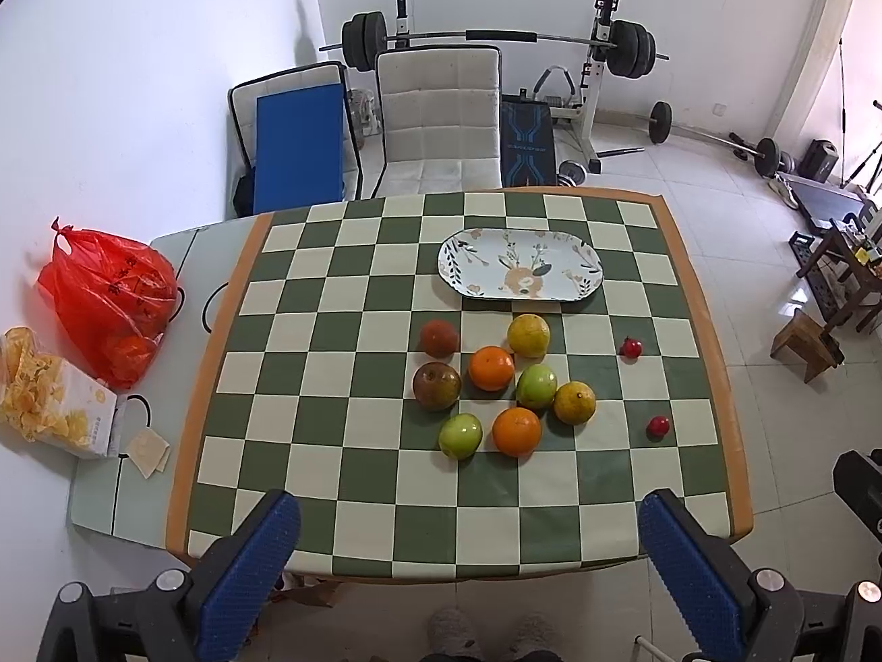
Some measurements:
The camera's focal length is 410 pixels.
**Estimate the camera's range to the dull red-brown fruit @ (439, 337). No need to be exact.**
I'd say 22 inches.

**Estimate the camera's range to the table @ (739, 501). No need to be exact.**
I'd say 20 inches.

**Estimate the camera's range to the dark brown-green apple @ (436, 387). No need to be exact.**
I'd say 21 inches.

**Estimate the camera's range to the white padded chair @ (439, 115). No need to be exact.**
I'd say 46 inches.

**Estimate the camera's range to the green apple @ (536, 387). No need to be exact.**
I'd say 21 inches.

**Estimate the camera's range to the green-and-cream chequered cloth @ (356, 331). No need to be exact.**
I'd say 25 inches.

